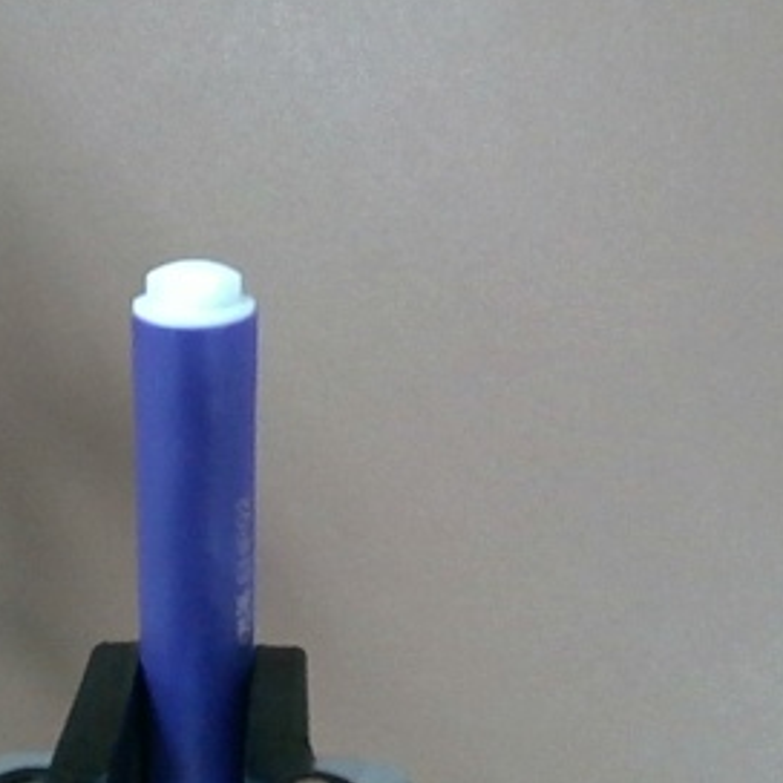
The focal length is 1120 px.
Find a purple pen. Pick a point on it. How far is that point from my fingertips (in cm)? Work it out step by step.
Where the fingertips would meet: pixel (195, 716), depth ≈ 16.4 cm
Purple pen: pixel (197, 542), depth ≈ 14.1 cm
Ahead = object depth − fingertip depth = 14.1 − 16.4 = -2.3 cm
Right of the fingertips ≈ 0.2 cm
Down from the fingertips ≈ -3.1 cm
Total distance = √(ahead² + right² + down²) = √((-2.3)² + 0.2² + (-3.1)²) = 3.9 cm
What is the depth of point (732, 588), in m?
0.35
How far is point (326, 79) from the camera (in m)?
0.31
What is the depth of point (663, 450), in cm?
34.1
